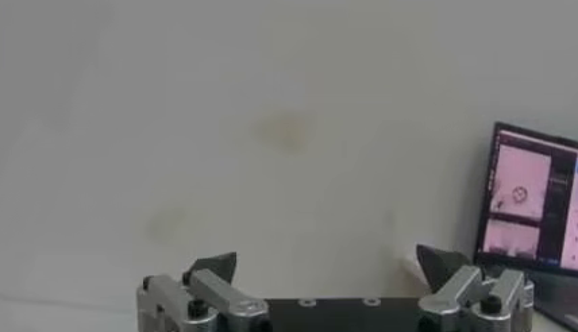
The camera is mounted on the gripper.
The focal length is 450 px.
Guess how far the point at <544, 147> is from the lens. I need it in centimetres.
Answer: Around 75.3 centimetres.
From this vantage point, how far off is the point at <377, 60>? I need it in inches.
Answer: 28.3 inches from the camera.
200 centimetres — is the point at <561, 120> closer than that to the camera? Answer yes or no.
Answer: yes
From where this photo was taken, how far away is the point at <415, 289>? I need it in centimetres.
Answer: About 75.3 centimetres from the camera.
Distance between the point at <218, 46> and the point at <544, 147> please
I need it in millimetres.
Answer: That's roughly 578 millimetres.
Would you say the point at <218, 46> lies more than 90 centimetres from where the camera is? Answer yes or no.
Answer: no
